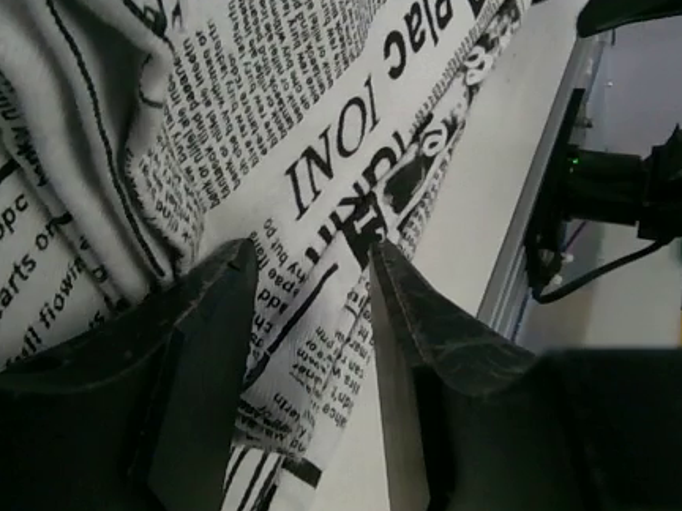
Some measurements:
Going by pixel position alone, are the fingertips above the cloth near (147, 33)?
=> No.
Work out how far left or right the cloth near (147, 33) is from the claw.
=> Close to 0.020m to the left.
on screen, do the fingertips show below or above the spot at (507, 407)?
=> The fingertips appear above the spot at (507, 407) in the frame.
